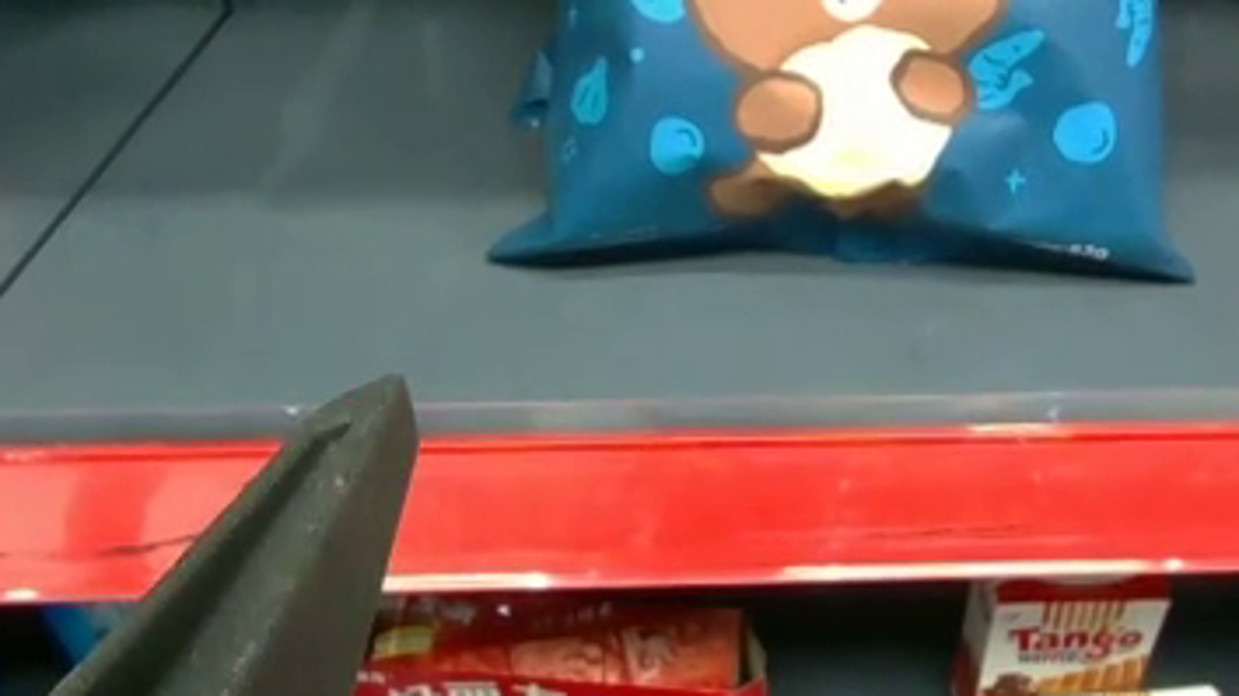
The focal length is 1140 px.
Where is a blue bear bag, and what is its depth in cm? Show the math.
Location: (841, 82)
Edges: (553, 36), (1155, 52)
Size in pixels = √((1155 − 553)² + (52 − 36)²) = 602 px
True size ≈ 17.2 cm
Distance from the camera = focal length × true size / size in pixels = 1140 × 17.2 / 602 = 32.6 cm
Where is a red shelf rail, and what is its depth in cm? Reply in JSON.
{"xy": [866, 505], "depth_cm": 30.5}
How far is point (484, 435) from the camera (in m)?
0.295
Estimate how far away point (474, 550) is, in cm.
29.8
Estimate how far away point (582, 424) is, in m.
0.299
